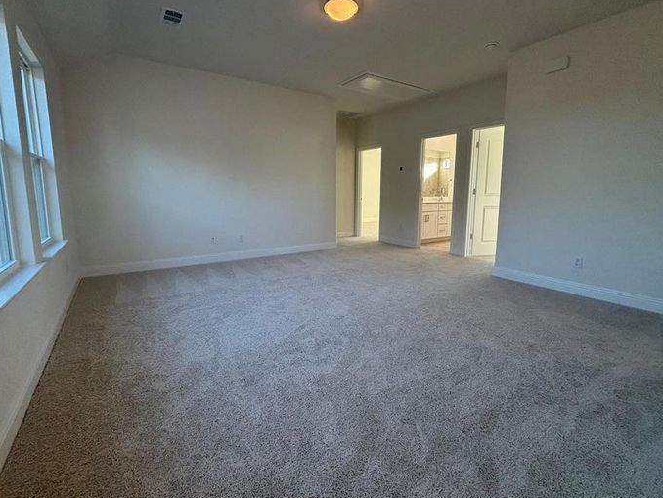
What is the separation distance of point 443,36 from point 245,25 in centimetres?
202

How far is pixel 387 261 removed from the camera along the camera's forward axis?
192 inches

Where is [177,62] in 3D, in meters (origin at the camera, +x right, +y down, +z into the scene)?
(-1.98, -2.42, 3.91)

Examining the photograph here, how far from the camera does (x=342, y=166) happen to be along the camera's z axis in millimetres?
7189

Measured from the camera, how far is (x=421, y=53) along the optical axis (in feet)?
11.5

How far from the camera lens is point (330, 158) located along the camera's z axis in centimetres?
568

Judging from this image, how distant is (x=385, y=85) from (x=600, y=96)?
267 centimetres

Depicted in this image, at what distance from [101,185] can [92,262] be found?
3.21 ft

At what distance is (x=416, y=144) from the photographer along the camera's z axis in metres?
5.64

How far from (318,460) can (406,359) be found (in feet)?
3.12

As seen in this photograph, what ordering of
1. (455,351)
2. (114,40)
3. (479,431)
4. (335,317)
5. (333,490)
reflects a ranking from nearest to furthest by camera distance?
(333,490), (479,431), (455,351), (335,317), (114,40)

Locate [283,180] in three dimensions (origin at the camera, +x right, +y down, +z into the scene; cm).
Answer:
(-81, -118, 521)

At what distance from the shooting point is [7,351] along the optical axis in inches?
60.0

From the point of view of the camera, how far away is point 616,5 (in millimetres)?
2564

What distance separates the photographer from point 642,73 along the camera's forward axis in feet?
8.76

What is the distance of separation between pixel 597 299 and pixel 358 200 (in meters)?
4.97

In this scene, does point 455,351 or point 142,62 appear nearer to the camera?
point 455,351

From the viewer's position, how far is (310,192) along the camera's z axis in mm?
5550

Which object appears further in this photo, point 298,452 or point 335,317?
point 335,317

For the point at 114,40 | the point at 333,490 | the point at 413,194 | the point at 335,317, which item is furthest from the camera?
the point at 413,194

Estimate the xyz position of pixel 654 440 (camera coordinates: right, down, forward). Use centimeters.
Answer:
(147, 87, 144)

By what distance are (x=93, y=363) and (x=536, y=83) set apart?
15.8 ft

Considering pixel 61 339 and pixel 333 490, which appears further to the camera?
pixel 61 339
